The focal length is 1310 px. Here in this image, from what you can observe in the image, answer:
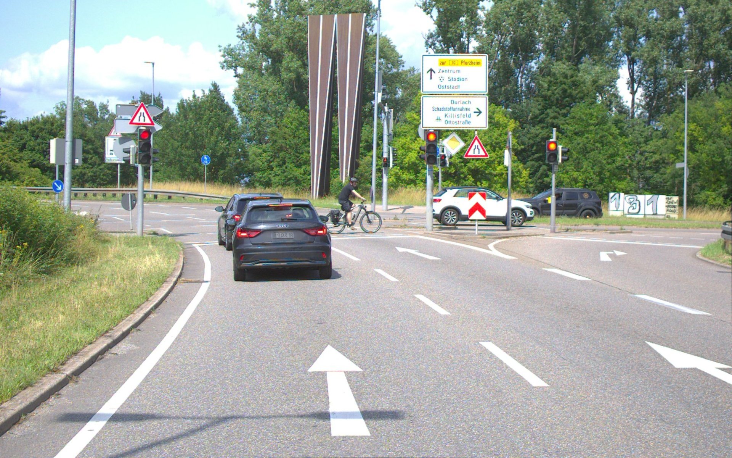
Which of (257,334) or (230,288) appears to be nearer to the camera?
(257,334)

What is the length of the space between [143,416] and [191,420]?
1.23ft

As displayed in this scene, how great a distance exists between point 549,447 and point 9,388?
3.86 metres

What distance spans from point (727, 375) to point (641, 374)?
2.35ft

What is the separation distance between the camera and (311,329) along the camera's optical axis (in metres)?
14.6

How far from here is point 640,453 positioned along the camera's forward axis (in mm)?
7703

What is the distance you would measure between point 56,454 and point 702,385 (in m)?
5.21

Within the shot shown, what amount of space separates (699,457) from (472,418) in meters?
1.78

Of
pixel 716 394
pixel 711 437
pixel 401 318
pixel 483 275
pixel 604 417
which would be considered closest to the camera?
pixel 711 437

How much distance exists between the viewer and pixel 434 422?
28.6ft

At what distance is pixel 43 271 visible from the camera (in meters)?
19.0

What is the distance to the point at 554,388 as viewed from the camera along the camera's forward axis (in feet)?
33.6

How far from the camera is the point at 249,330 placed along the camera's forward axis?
14.6 metres

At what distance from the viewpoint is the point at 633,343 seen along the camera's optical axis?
13203mm

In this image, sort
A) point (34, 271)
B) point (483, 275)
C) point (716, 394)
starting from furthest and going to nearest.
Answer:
point (483, 275), point (34, 271), point (716, 394)

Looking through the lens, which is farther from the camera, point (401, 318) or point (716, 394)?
point (401, 318)

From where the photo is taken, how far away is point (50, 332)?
1240 centimetres

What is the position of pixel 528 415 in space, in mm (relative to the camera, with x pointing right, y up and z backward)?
(1142, -1307, -9021)

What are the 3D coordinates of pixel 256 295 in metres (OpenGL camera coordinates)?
(-1.58, -1.04, -19.18)

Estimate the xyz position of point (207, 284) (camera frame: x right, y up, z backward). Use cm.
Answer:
(-259, -100, -2163)

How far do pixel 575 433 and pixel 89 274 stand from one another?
42.2 ft

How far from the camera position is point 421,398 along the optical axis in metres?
9.76

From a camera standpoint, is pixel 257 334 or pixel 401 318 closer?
pixel 257 334
